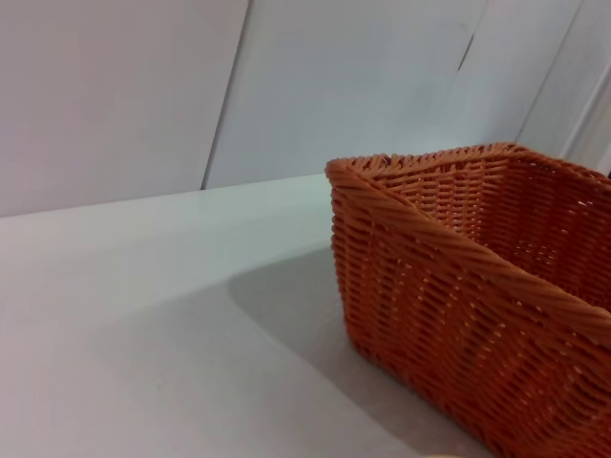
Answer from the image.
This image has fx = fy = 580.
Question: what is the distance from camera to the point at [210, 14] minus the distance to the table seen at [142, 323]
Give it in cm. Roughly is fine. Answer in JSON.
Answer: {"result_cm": 8}

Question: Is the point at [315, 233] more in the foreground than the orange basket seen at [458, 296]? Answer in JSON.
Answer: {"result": false}

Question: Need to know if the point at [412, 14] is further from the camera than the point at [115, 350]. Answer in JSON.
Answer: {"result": true}

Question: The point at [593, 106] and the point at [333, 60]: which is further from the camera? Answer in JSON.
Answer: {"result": "point at [593, 106]"}

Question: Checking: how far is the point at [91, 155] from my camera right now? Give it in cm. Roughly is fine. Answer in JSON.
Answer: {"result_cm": 38}

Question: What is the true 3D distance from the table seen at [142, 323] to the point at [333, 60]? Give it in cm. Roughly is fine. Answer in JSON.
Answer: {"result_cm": 31}

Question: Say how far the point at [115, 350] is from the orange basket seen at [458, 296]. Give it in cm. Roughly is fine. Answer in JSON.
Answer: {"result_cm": 17}

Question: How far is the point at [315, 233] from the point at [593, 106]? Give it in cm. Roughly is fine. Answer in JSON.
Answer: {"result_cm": 94}

